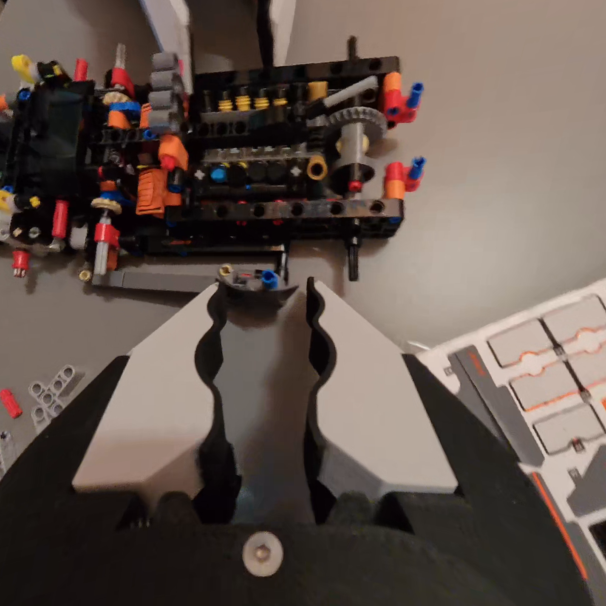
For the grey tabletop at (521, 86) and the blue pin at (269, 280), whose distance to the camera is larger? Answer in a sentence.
The farther one is the grey tabletop.
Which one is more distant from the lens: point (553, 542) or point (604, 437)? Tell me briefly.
Farther: point (604, 437)
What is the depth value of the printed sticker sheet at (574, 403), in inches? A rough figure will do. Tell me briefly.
Estimated at 6 inches.
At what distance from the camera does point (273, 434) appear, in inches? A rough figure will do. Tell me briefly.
Roughly 6 inches.
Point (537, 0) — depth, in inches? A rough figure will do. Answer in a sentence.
Its depth is about 7 inches.
